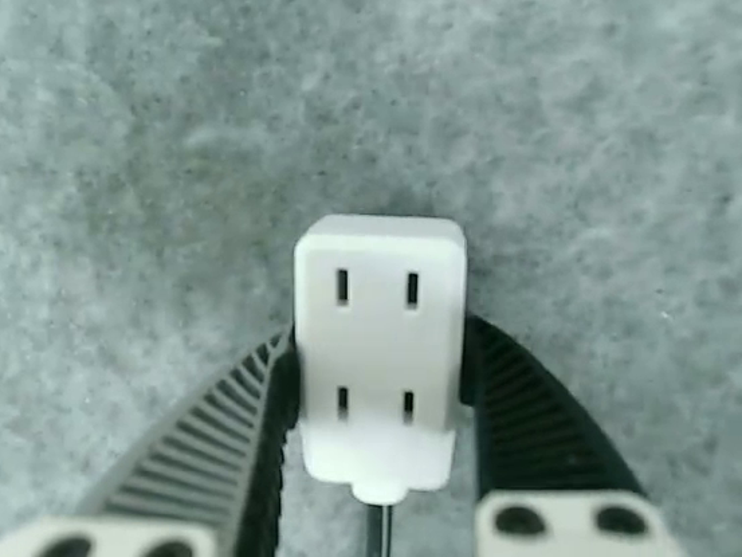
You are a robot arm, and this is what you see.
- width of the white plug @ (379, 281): 29 mm
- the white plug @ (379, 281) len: 56 mm
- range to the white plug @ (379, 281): 105 mm
